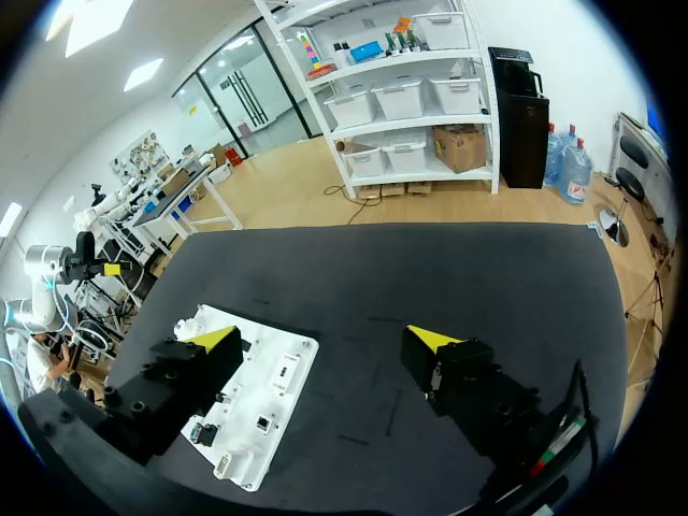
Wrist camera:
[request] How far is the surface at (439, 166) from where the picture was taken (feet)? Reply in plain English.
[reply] Measured from the camera, the surface at (439, 166) is 4.4 ft away.
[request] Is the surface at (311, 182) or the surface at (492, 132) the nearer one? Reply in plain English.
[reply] Comparing the surface at (311, 182) with the surface at (492, 132), the nearer to the camera is the surface at (492, 132).
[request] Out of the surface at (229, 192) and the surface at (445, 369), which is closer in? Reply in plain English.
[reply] Weighing the surface at (229, 192) against the surface at (445, 369) for camera distance, the nearer is the surface at (445, 369).
